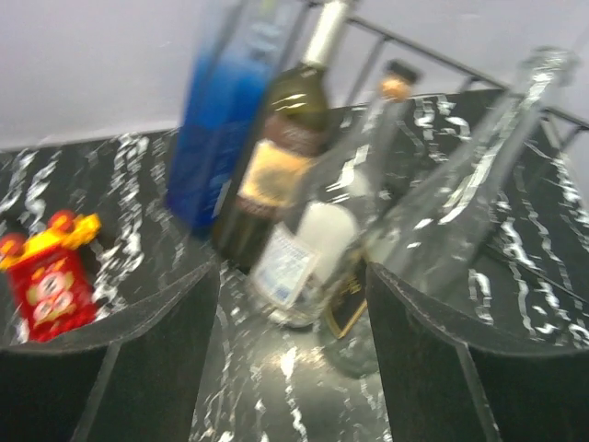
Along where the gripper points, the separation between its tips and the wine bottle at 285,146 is 19.2 centimeters.
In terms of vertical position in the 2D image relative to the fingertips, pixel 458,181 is further up.
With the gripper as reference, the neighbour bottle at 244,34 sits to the left.
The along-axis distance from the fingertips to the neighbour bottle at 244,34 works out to 27.0 centimeters.
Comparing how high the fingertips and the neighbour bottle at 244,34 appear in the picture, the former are lower.
